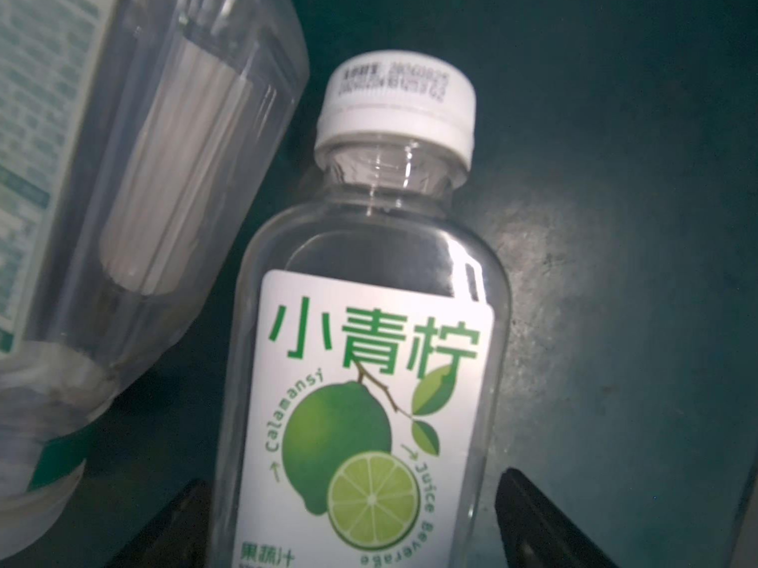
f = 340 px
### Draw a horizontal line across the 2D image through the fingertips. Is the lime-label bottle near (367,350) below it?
No.

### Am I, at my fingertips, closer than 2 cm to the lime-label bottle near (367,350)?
No.

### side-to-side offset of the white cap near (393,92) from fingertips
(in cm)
1.1 right

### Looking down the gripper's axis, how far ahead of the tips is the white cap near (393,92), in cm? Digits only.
2.3

